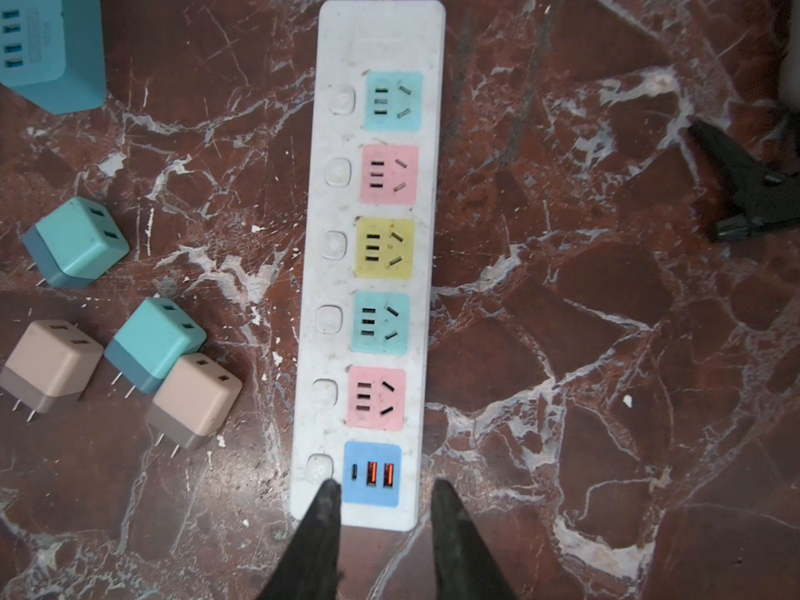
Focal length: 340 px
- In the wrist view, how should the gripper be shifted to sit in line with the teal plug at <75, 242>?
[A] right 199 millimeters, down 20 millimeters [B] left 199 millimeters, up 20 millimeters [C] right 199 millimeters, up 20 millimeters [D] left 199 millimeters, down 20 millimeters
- [B]
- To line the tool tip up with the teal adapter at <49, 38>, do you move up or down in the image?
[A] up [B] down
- [A]
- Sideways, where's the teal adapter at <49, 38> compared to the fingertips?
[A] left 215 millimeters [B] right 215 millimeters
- [A]
